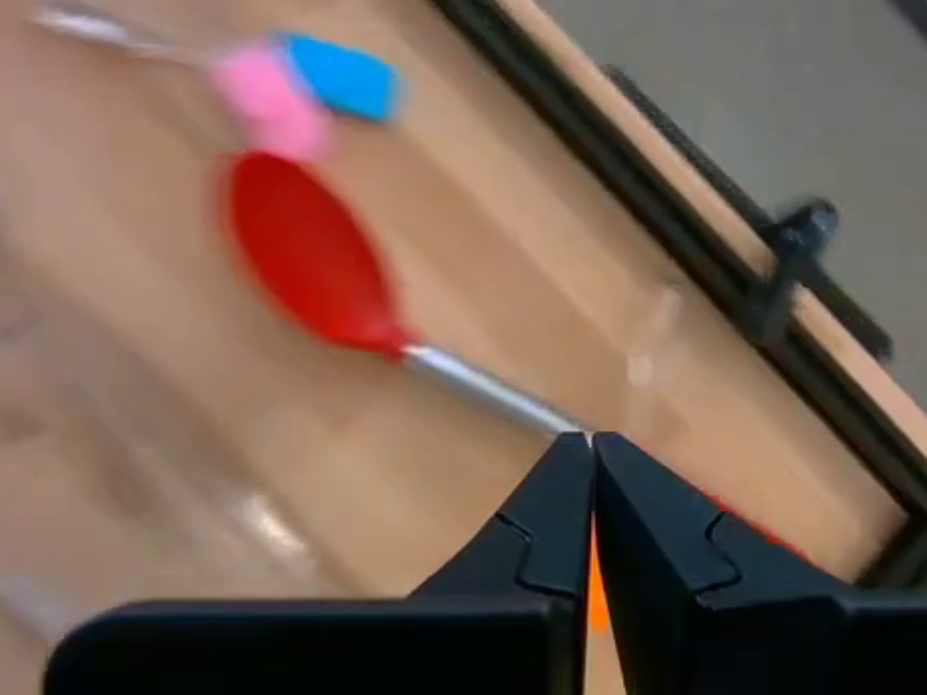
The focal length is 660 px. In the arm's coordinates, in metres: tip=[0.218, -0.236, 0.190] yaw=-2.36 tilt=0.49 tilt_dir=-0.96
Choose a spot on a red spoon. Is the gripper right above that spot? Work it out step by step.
Red spoon: pixel (310, 256)
Where the gripper would land: (523, 448)
Error right in the picture ~ -0.094 m
Error up in the picture ~ 0.081 m
Picture right, in the arm's axes = (cos(yaw), sin(yaw)) = (cos(-2.36), sin(-2.36)) = (-0.710, -0.704)
Picture up, in the arm's axes = (-sin(yaw), cos(yaw)) = (0.704, -0.710)
Move = error right * picture right + error up * picture up = -0.094 * (-0.710, -0.704) + 0.081 * (0.704, -0.710) = (0.124, 0.009) m
Goal = tip + move = (0.218, -0.236) + (0.124, 0.009) = (0.342, -0.227) m
Distance to move = sqrt(0.124**2 + 0.009**2) = 0.124 m
Lined up (within 0.02 m)? 0.124 >= 0.02, so no
